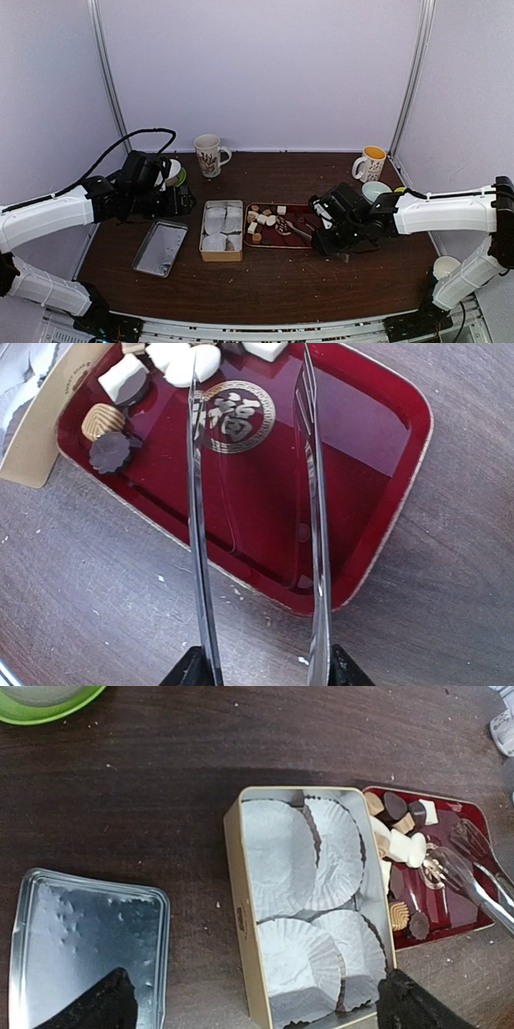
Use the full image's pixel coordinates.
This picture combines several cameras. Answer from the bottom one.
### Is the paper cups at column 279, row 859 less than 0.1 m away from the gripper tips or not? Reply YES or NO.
NO

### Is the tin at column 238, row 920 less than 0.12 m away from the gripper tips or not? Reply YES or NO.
NO

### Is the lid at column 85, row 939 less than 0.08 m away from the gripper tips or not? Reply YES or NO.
NO

